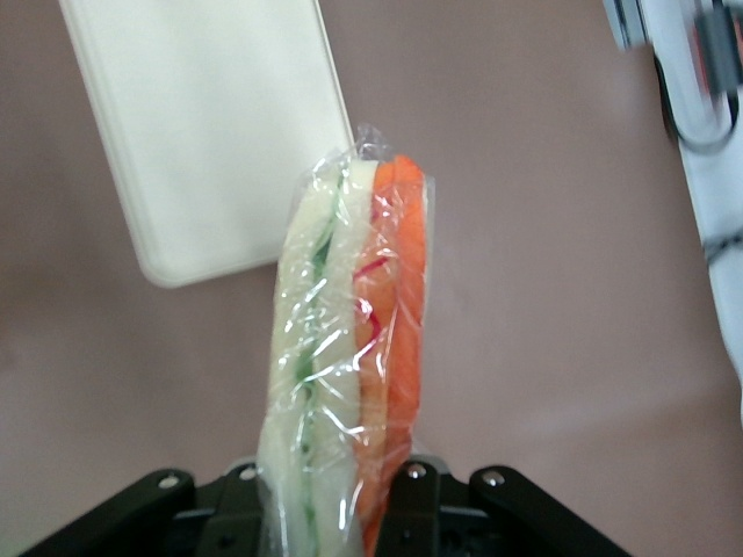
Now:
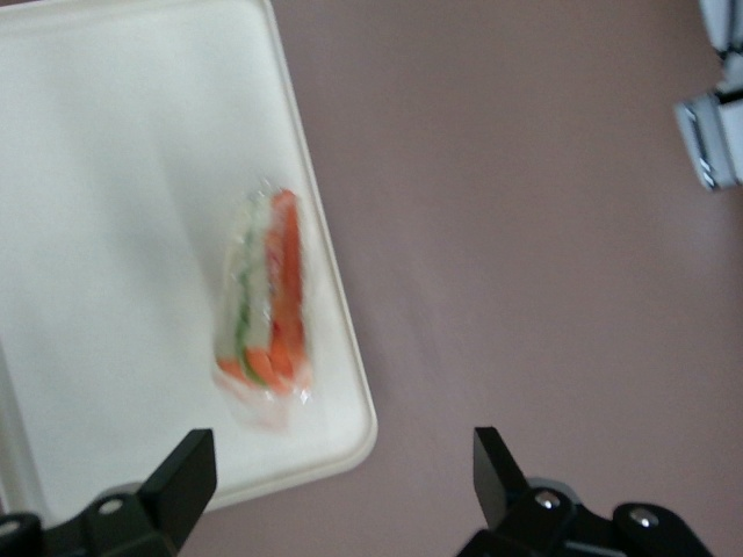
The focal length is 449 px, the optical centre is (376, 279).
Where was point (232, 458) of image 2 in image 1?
[274, 234]
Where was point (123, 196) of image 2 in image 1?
[200, 55]
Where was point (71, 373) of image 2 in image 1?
[171, 174]
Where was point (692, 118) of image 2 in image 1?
out of view
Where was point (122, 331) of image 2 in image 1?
[202, 146]
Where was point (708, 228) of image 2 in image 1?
[622, 78]
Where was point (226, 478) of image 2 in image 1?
[270, 247]
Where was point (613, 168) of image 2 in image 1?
[548, 33]
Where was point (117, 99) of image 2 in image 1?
out of view
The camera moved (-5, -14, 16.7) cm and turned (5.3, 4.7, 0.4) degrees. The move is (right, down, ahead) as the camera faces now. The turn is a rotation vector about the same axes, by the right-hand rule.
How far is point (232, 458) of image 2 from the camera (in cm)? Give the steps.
Same point in image 1: (274, 234)
Lens distortion: small
With the camera's turn undone = (274, 234) rotated by (-5.3, -4.7, -0.4) degrees = (235, 276)
Shift in y = 276 - 458 = -182 px
Pixels from centre = 276 - 279 = -3 px
Depth = (focal length * move down - pixels from centre * move ahead) / shift = (449 * (-14) - (-3) * 16.7) / (-182) = (-6286 - (-50.1)) / (-182) = -6235.9 / (-182) = 34.3 cm
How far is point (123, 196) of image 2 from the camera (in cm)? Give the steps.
Same point in image 1: (200, 55)
Lens distortion: small
With the camera's turn undone = (200, 55) rotated by (-5.3, -4.7, -0.4) degrees = (163, 99)
Shift in y = 99 - 196 = -97 px
Pixels from centre = 99 - 279 = -180 px
Depth = (focal length * move down - pixels from centre * move ahead) / shift = (449 * (-14) - (-180) * 16.7) / (-97) = (-6286 - (-3006)) / (-97) = -3280 / (-97) = 33.8 cm
